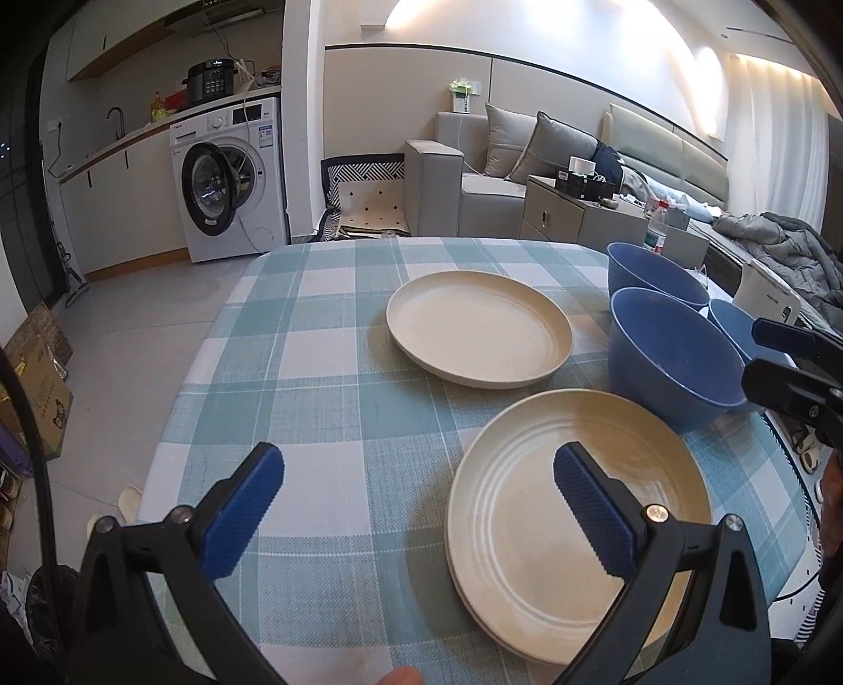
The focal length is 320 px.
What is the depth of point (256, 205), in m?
1.36
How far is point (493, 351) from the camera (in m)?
0.33
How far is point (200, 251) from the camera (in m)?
1.43
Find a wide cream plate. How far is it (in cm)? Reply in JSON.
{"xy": [478, 329], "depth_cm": 35.0}
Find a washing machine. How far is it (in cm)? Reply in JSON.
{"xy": [241, 155], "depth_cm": 117.2}
